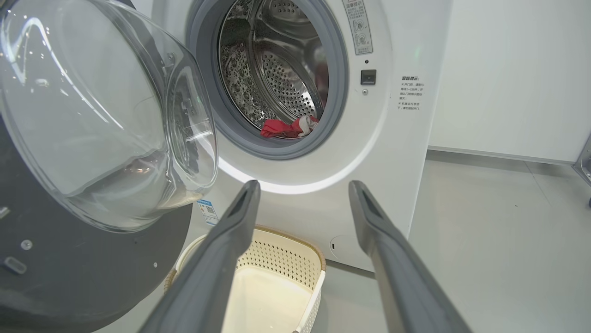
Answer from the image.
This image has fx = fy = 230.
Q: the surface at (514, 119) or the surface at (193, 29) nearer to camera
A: The surface at (193, 29) is closer to the camera.
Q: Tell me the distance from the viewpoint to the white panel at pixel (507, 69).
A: Roughly 66.6 cm.
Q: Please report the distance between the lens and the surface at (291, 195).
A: It's 46.5 cm away.
